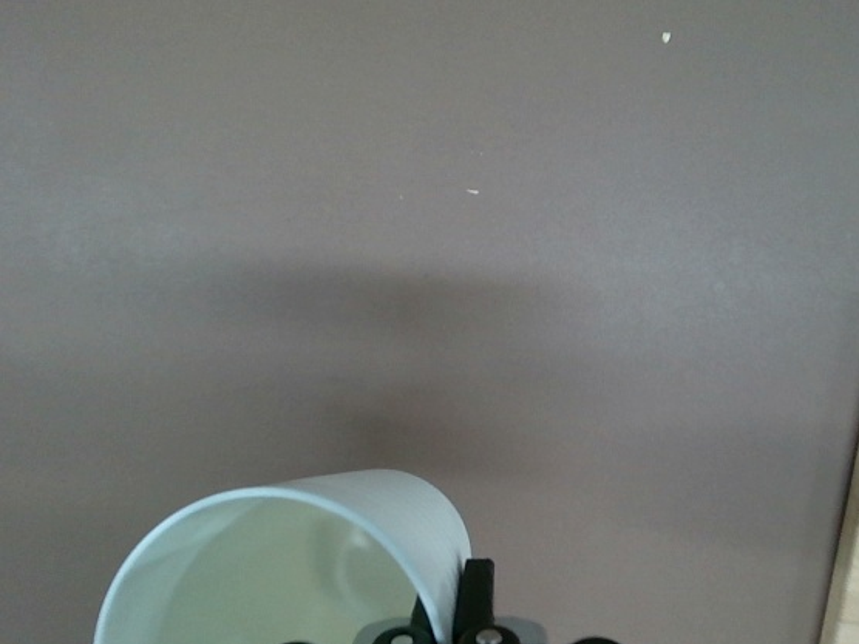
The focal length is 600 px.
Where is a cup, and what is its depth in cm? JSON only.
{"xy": [255, 570], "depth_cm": 18.0}
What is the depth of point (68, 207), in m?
0.337
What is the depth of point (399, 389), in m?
0.340
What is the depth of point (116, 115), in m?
0.329
